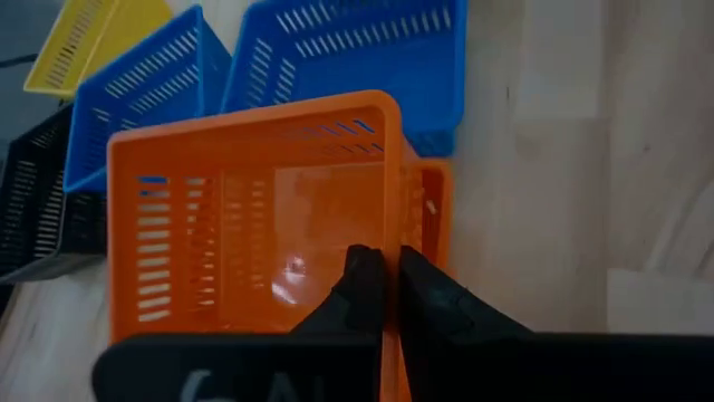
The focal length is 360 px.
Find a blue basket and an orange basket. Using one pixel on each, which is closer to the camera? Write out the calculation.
Blue basket: pixel (160, 87), depth ≈ 34.5 cm
Orange basket: pixel (251, 189), depth ≈ 18.1 cm
Depths: 18.1 < 34.5
Closer to the camera: orange basket
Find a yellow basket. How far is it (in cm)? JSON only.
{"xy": [83, 37], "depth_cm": 42.4}
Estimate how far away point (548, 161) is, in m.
0.198
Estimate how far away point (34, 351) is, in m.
0.321
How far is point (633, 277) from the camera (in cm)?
16.8
